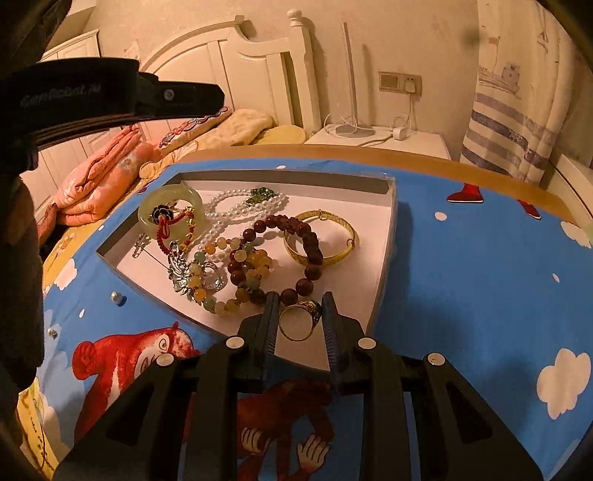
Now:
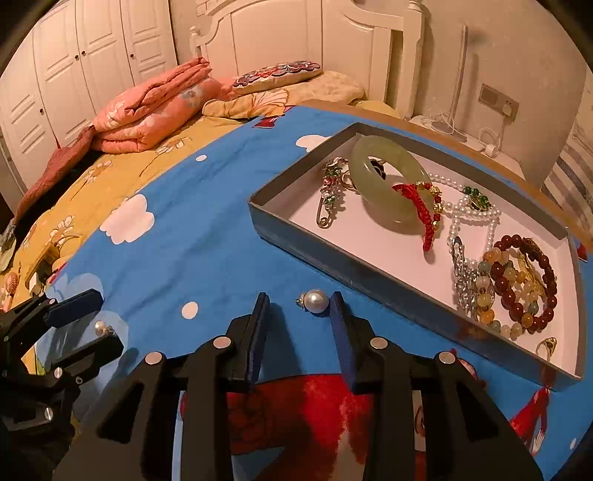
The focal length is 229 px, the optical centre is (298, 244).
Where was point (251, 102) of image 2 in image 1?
[172, 159]
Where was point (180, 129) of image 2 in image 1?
[124, 195]
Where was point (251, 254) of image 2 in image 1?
[106, 280]
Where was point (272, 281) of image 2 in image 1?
[109, 292]
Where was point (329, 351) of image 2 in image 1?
[118, 323]
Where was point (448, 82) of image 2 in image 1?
[345, 83]
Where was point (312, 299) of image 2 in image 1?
[112, 295]
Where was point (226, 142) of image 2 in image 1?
[117, 212]
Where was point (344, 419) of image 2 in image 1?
[116, 359]
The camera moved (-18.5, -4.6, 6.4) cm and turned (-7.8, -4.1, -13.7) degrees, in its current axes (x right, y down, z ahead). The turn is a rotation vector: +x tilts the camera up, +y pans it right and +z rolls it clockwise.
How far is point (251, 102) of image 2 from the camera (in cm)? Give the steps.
In image 1: (172, 159)
Lens distortion: too large to triangulate
Depth by eye ≈ 71.1 cm
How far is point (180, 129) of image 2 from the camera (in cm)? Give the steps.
In image 1: (124, 195)
Lens distortion: too large to triangulate
Depth by eye ≈ 78.4 cm
